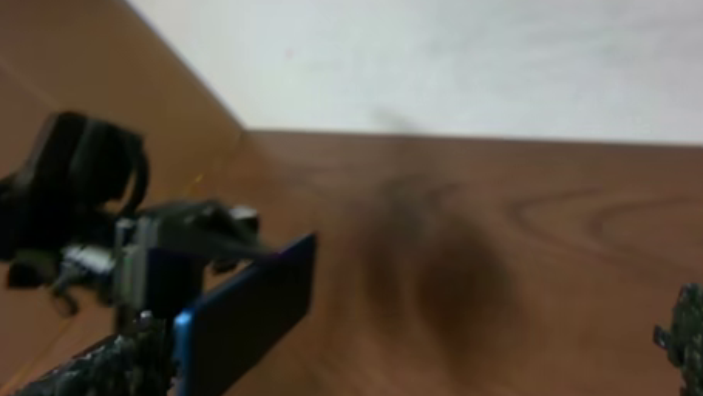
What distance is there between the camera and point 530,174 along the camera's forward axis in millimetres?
549

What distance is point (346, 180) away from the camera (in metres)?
0.747

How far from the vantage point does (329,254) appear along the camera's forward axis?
657 mm

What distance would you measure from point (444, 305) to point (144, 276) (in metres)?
0.279

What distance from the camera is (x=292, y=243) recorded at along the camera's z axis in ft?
1.256

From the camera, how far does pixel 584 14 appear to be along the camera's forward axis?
0.409 meters

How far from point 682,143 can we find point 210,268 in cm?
45.4

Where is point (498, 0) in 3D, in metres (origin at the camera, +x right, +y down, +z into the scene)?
(0.140, -0.187, 0.453)

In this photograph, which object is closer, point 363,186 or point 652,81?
point 652,81

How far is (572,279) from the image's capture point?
0.438m

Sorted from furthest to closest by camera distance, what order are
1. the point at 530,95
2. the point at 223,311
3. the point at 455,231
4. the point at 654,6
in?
the point at 455,231 → the point at 530,95 → the point at 654,6 → the point at 223,311

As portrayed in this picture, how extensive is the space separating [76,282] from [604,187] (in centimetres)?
46.4

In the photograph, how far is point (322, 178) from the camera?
0.790 metres

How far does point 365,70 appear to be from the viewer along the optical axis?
673 mm

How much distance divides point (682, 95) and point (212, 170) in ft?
2.794

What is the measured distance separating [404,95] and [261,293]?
39.6 cm

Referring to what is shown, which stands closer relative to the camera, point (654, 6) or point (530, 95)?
point (654, 6)

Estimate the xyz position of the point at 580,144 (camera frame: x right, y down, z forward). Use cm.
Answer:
(25.5, -5.9, 53.3)

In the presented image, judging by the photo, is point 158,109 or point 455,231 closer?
point 455,231

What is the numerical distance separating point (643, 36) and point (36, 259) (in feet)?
1.659

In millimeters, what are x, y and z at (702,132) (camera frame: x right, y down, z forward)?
(327, -61, 433)

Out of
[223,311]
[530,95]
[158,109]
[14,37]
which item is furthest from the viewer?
[158,109]

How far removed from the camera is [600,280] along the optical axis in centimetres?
42.2
